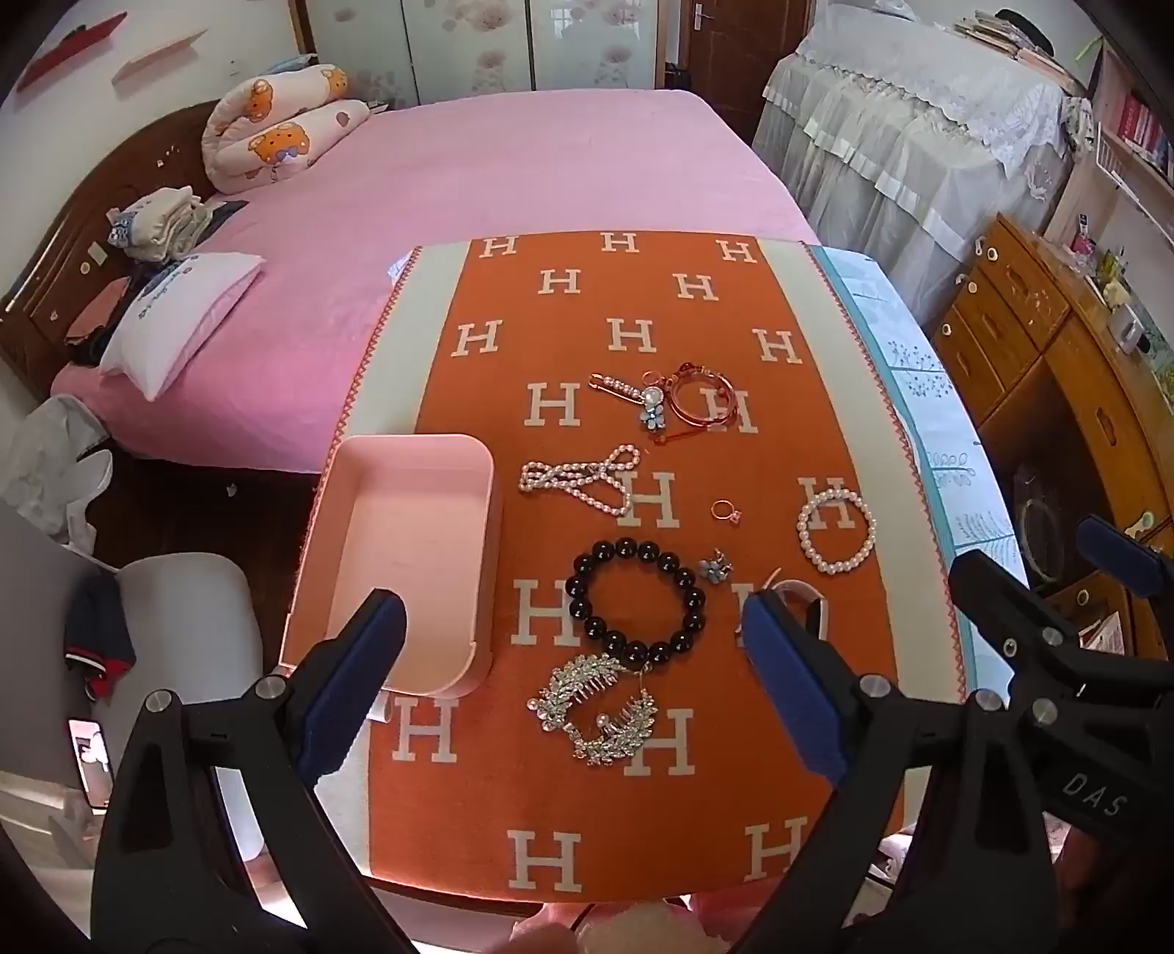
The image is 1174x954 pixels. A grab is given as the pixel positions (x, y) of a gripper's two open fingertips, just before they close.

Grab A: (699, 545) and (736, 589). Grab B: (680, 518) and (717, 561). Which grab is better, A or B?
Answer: A

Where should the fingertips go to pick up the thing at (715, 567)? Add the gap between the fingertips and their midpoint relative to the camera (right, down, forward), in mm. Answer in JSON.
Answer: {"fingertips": [[689, 547], [738, 591]], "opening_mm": 47, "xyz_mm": [96, 76, 301]}

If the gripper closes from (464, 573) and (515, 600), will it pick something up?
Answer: Yes

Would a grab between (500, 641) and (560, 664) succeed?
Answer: No

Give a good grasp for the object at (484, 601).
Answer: [[465, 598], [510, 618]]

